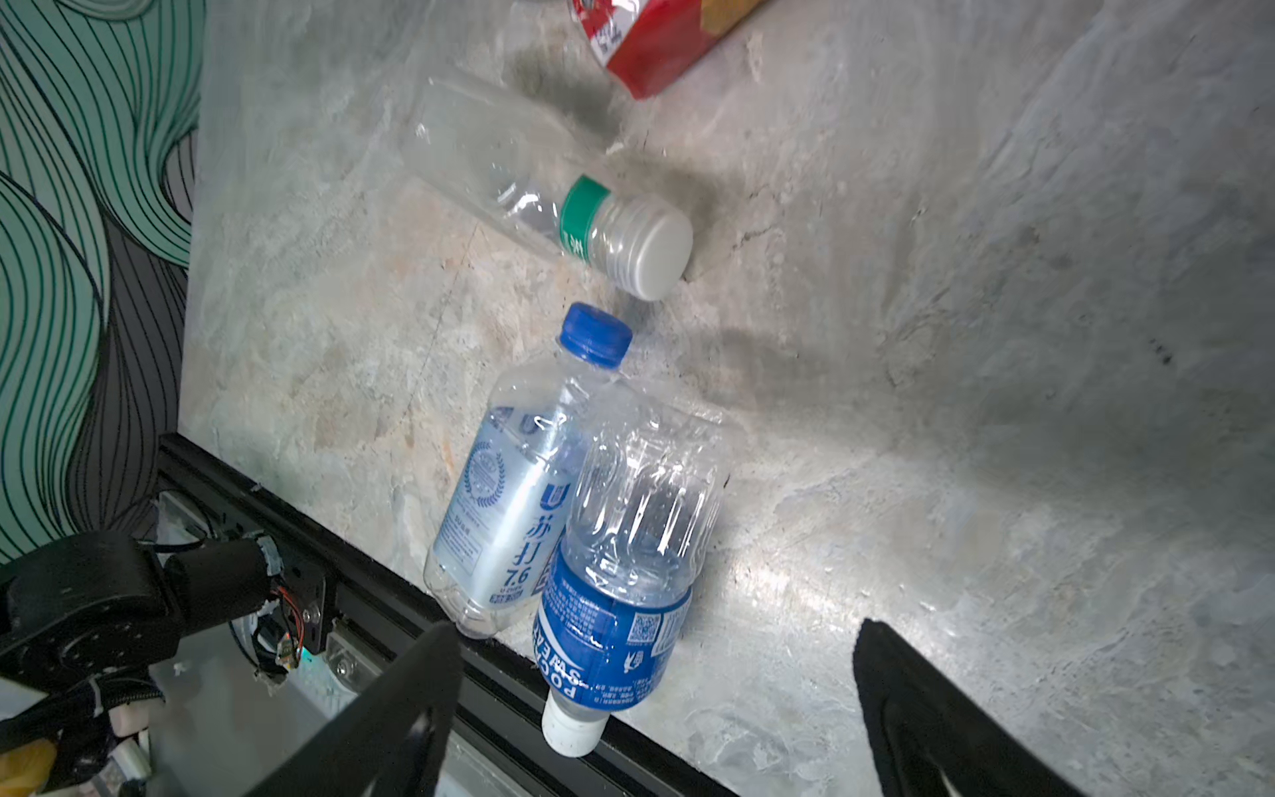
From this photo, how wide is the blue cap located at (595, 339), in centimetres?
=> ~3.1 cm.
